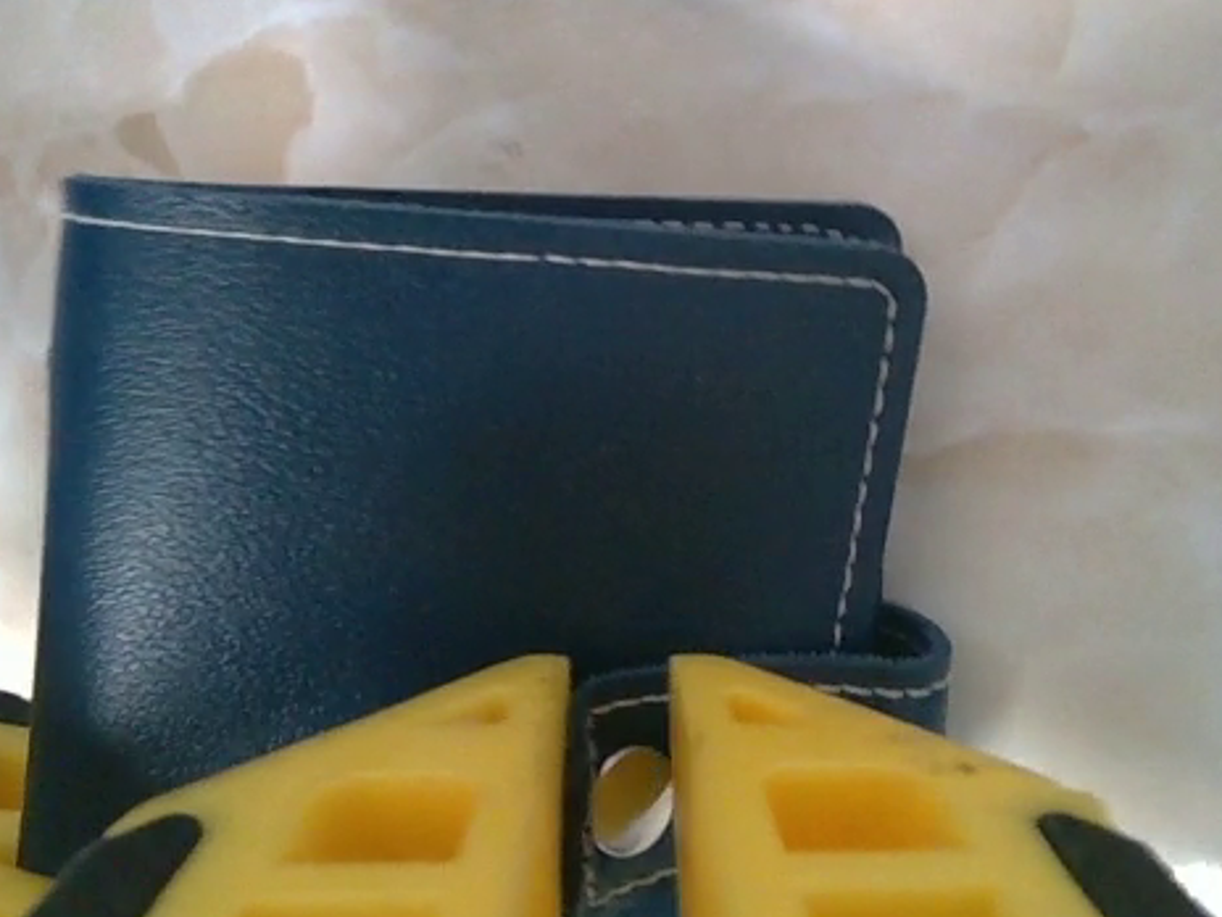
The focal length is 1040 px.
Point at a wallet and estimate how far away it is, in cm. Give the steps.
Location: (388, 446)
Endpoints: (45, 542), (880, 572)
Size in pixels = sqrt((880 - 45)^2 + (572 - 542)^2) = 836 px
True size: about 7.3 cm
Distance = focal length * true size / size in pixels = 1040 * 7.3 / 836 = 9.1 cm
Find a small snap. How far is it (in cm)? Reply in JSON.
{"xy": [633, 783], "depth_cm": 8.8}
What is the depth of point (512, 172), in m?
0.13
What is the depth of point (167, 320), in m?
0.09
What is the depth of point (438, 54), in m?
0.13
